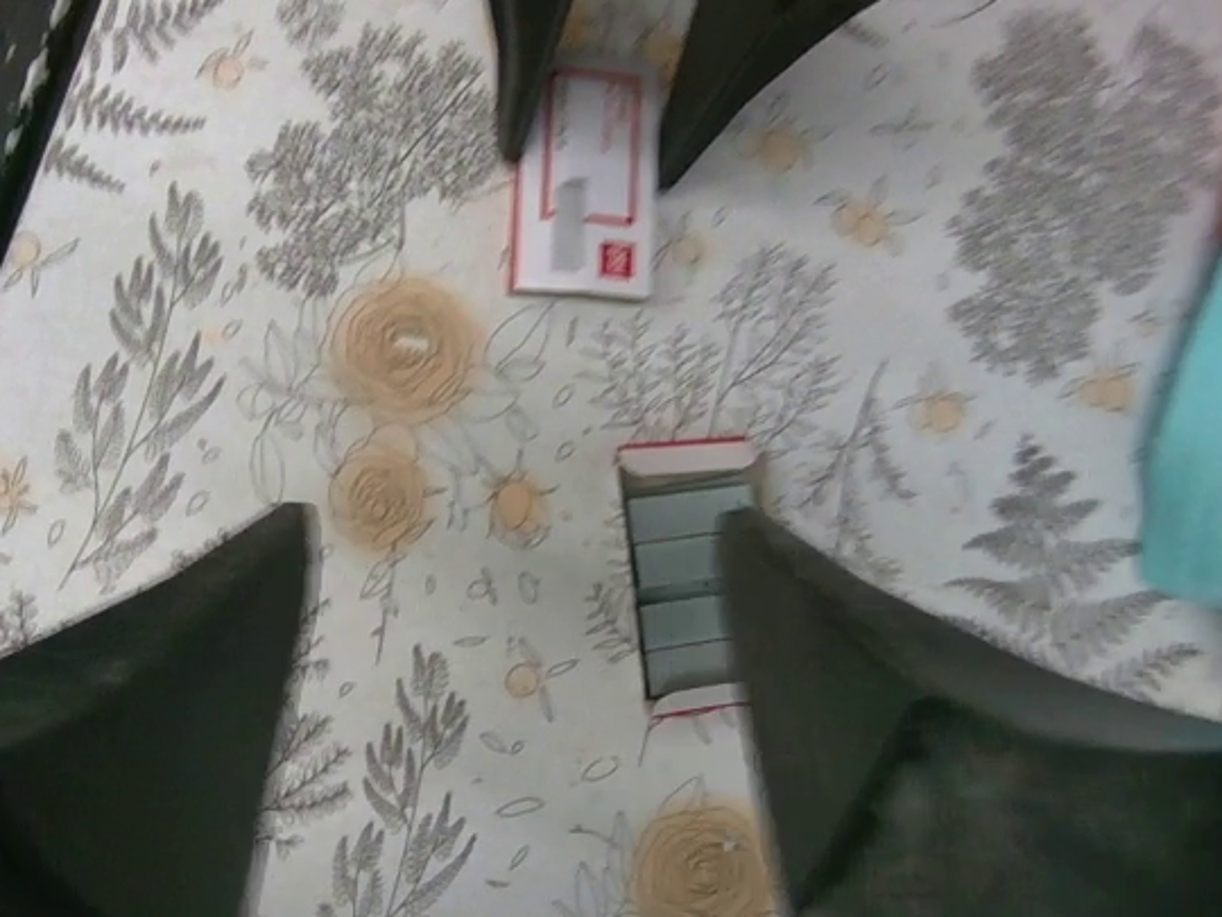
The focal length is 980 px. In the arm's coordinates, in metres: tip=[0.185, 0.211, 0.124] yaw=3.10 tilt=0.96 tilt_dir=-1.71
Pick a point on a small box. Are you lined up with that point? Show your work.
Small box: at (691, 478)
Going straight down, the gripper lands at: (458, 510)
Offset right in the picture: about 0.064 m
Offset up in the picture: about 0.009 m
Picture right, in the arm's axes = (cos(yaw), sin(yaw)) = (cos(3.10), sin(3.10)) = (-0.999, 0.042)
Picture up, in the arm's axes = (-sin(yaw), cos(yaw)) = (-0.042, -0.999)
Move = offset right * picture right + offset up * picture up = 0.064 * (-0.999, 0.042) + 0.009 * (-0.042, -0.999) = (-0.064, -0.006) m
Goal = tip + move = (0.185, 0.211) + (-0.064, -0.006) = (0.121, 0.205) m
Length of the move = sqrt((-0.064)^2 + (-0.006)^2) = 0.064 m
Lined up (within 0.02 m)? 0.064 >= 0.02, so no
